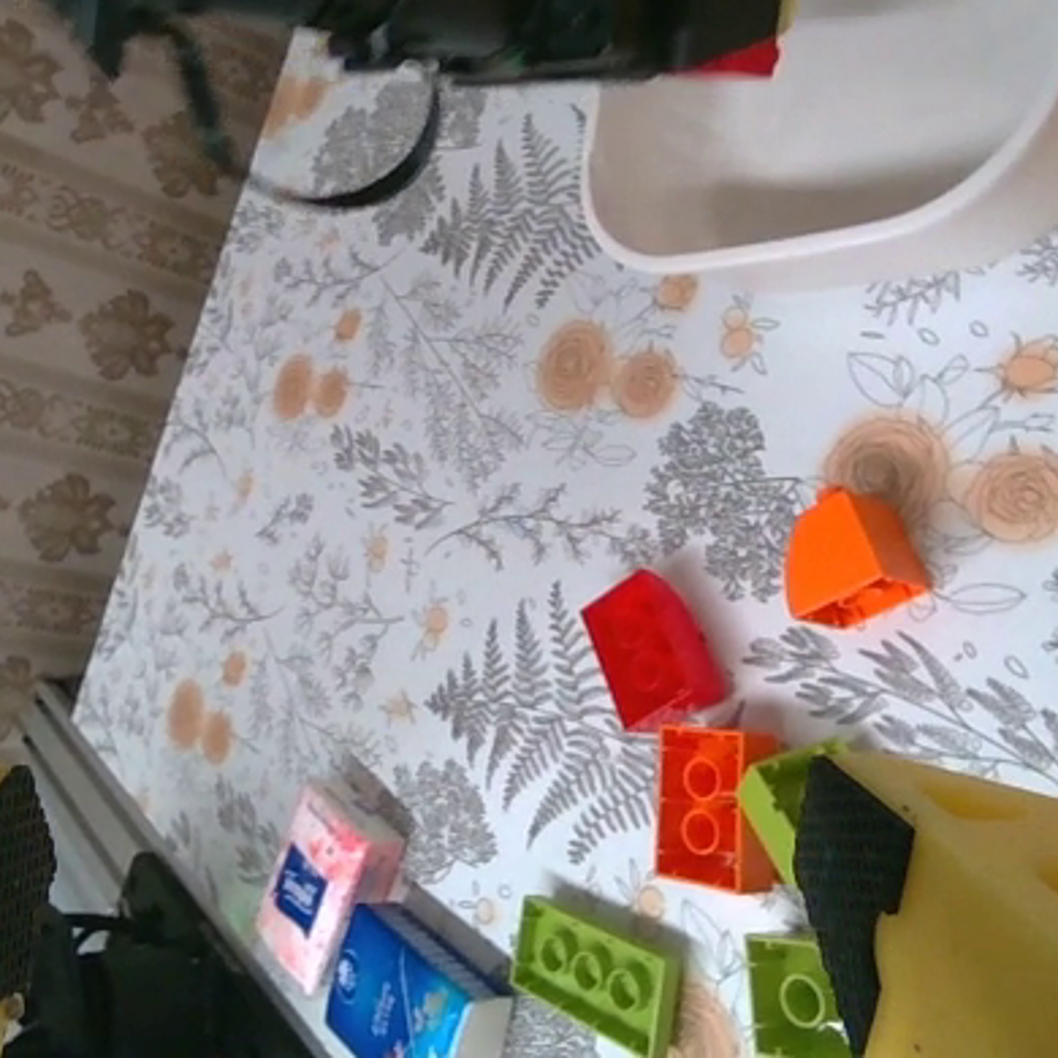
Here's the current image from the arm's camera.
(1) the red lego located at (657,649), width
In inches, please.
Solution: 1.5 inches, roughly.
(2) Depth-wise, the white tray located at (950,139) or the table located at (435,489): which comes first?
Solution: The white tray.
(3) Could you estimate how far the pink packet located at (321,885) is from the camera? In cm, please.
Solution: Close to 45.2 centimeters.
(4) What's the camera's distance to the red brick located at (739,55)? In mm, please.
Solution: That's 293 millimeters.
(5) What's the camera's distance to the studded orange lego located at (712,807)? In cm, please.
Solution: Around 33.4 centimeters.
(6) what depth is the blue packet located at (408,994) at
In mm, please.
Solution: It's about 400 millimeters away.
